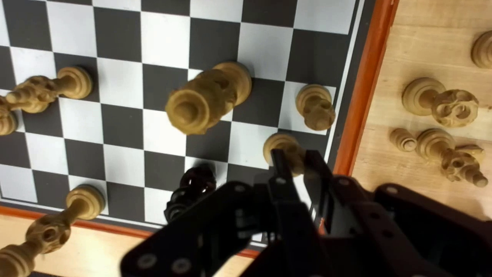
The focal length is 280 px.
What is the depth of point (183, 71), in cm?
23.2
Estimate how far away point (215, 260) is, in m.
0.10
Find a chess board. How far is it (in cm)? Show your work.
Pixel: (103, 141)
Endpoints: (16, 115), (346, 115)
Size in pixels = 346 − 16 = 330 px
Physical size ≈ 29.9 cm
Depth = focal length × physical size / size in pixels = 280 × 29.9 / 330 = 25.4 cm
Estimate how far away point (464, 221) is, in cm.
10.1
